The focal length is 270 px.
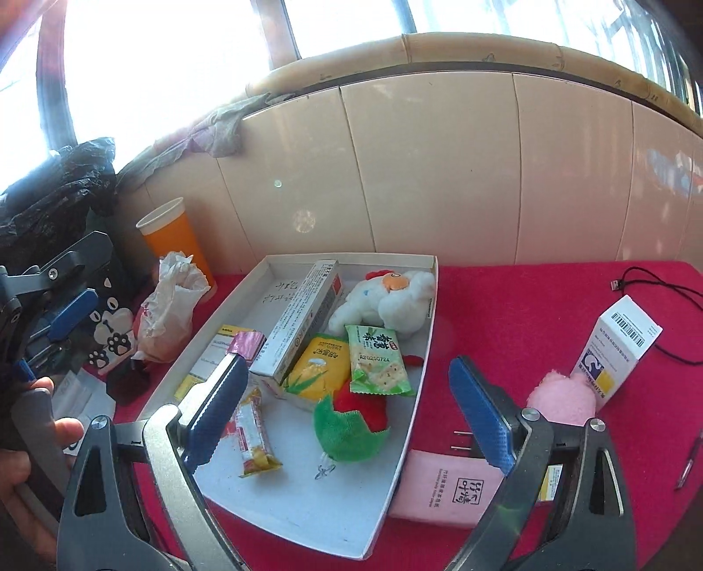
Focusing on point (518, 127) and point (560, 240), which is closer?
point (518, 127)

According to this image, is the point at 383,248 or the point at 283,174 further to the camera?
the point at 383,248

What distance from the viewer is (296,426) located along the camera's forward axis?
0.704 ft

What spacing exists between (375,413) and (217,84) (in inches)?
24.80

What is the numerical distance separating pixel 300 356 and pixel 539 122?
364 mm

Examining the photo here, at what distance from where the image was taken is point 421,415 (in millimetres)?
202

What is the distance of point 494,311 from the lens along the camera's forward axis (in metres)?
0.27

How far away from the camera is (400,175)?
295 millimetres

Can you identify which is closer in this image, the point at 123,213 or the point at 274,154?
the point at 274,154

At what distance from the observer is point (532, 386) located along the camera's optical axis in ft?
0.61

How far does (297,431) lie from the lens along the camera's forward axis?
211 millimetres

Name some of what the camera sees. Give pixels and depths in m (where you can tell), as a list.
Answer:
- pink plush [562, 397]: 0.135 m
- yellow packet [314, 369]: 0.225 m
- green snack packet [378, 360]: 0.206 m
- pink packet [443, 492]: 0.126 m
- pen [690, 461]
- black cable [650, 281]

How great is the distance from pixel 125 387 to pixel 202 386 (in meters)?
0.31

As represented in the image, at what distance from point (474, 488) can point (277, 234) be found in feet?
1.25

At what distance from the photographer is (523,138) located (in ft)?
0.74

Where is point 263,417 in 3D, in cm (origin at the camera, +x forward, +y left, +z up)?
(22.6, 8.0, -12.3)

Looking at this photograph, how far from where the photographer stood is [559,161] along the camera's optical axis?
0.734 ft

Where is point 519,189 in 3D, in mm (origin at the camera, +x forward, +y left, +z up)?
(263, -205, 118)
